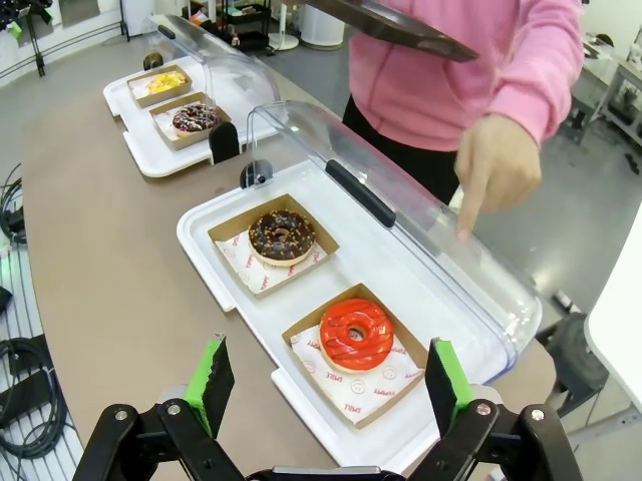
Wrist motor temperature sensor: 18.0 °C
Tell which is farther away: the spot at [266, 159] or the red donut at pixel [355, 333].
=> spot at [266, 159]
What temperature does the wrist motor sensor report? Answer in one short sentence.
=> The wrist motor sensor reports 18.0 °C.
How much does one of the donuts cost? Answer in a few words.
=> Can't tell from the photo
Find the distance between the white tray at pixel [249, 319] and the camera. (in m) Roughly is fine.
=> 0.45
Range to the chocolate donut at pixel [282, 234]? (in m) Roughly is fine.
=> 0.51
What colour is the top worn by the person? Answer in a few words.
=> Pink
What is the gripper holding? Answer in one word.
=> Nothing
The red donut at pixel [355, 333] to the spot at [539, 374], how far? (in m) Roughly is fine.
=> 0.29
